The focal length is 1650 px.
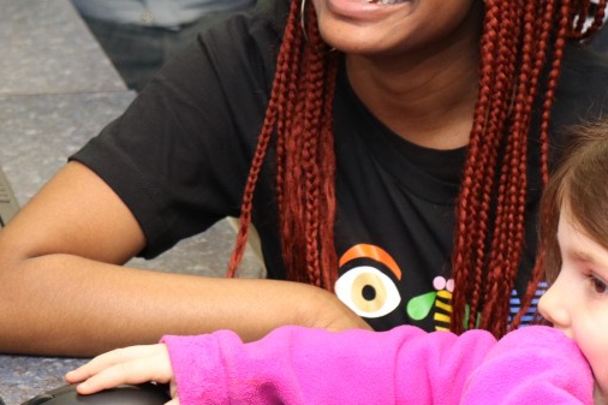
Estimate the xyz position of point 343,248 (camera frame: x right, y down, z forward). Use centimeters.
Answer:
(4, 4, 155)

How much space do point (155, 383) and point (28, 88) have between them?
85cm

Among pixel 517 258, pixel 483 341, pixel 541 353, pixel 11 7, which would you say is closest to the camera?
pixel 541 353

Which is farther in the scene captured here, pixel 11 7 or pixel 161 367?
pixel 11 7

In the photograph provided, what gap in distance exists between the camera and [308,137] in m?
1.55

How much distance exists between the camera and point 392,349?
4.14 ft

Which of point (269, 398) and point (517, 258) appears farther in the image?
point (517, 258)

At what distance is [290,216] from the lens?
155 cm

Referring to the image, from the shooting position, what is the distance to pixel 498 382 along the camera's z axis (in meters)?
1.06

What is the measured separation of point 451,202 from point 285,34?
224mm

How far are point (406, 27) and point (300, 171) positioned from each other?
17cm

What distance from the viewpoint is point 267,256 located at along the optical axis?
1.66 metres

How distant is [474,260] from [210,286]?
25 cm

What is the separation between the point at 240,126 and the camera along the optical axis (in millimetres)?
1576

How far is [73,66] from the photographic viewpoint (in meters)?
2.11

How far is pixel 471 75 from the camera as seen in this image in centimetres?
156

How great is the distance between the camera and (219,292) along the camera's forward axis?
4.56 ft

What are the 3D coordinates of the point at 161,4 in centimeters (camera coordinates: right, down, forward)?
(-23, -32, 273)

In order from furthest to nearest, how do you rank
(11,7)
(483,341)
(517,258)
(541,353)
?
1. (11,7)
2. (517,258)
3. (483,341)
4. (541,353)

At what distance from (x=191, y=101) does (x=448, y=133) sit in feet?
0.80

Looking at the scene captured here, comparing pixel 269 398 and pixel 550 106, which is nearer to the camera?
pixel 269 398

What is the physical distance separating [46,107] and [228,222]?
349 millimetres

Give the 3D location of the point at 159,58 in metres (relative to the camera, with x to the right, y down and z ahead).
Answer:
(-0.23, -0.23, 2.70)
